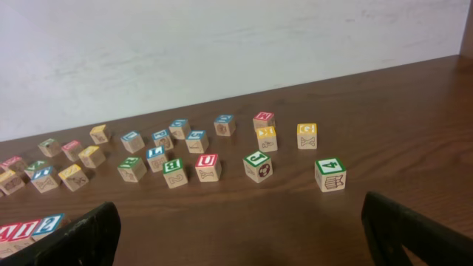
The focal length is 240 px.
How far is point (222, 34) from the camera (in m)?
0.551
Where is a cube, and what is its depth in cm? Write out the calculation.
Location: (330, 171)
Edge pixels: (328, 159), (333, 190)
Size in pixels = √((333 − 328)² + (190 − 159)²) = 31 px
Actual size ≈ 3.9 cm
Depth = focal length × actual size ÷ size in pixels = 240 × 3.9 ÷ 31 = 30.2 cm
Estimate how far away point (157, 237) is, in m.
0.298
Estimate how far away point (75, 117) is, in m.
0.638
